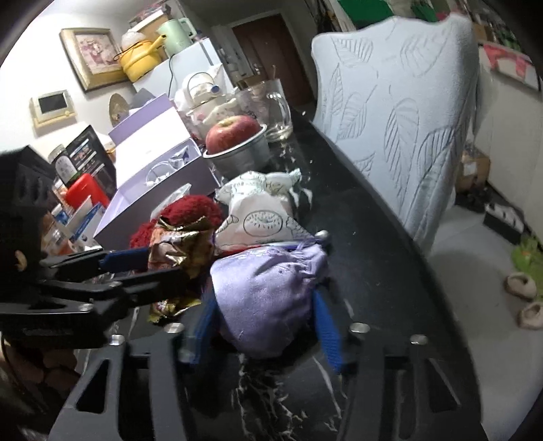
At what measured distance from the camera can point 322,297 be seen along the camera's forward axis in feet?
0.339

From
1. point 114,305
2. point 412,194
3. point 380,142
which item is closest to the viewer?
point 114,305

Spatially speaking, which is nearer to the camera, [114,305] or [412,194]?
[114,305]

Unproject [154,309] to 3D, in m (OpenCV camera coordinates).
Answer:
(-0.090, 0.063, 0.142)

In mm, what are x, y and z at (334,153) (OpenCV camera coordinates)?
(91, -106, 258)

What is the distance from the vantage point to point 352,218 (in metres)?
0.169

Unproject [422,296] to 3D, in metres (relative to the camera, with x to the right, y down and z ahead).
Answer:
(0.099, 0.041, 0.101)

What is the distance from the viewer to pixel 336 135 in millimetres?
431

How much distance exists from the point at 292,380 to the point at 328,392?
23mm

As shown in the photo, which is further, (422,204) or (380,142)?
(380,142)

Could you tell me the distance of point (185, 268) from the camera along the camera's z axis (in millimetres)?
134

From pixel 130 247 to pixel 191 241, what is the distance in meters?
0.096

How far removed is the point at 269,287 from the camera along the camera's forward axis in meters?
0.105

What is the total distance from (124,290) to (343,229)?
0.161m

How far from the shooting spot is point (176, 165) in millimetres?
346

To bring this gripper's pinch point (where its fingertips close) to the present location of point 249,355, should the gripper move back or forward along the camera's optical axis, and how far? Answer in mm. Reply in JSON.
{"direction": "back", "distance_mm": 23}

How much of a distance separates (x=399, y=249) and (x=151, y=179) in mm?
493

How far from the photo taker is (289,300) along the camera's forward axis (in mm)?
105

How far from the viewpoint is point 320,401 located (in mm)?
84

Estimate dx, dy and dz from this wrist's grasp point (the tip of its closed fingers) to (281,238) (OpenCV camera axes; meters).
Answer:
(0.009, -0.031, 0.019)

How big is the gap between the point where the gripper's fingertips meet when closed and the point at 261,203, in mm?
61

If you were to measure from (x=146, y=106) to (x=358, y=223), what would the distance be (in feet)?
2.147

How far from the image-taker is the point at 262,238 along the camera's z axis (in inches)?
5.92

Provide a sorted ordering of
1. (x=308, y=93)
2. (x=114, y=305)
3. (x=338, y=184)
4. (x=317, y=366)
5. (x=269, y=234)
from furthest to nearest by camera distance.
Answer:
(x=308, y=93), (x=338, y=184), (x=269, y=234), (x=317, y=366), (x=114, y=305)

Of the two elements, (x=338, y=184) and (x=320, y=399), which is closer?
(x=320, y=399)

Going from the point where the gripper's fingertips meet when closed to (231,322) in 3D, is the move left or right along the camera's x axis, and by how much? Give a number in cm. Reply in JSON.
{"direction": "left", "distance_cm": 2.0}

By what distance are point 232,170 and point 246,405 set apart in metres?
0.255
